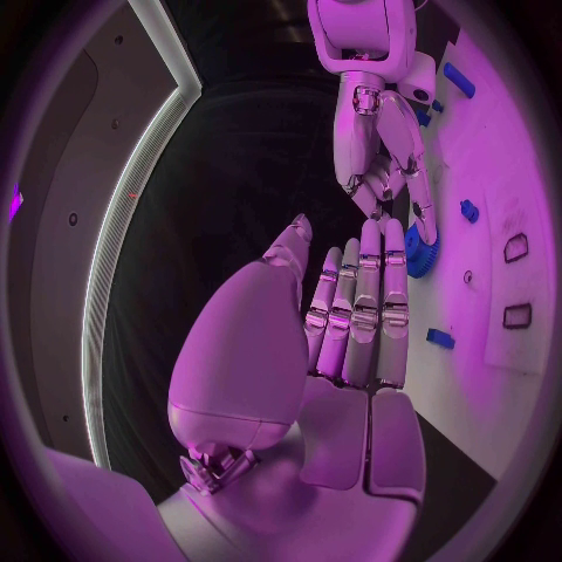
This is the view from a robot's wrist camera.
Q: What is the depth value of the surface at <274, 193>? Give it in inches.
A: Close to 24.2 inches.
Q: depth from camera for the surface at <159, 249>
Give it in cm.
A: The surface at <159, 249> sits about 68.3 centimetres away.
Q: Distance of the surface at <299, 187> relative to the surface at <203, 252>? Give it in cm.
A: About 45.6 centimetres, straight-line.
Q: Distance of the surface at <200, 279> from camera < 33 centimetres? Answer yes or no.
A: no
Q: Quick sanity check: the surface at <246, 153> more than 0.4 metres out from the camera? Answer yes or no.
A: yes
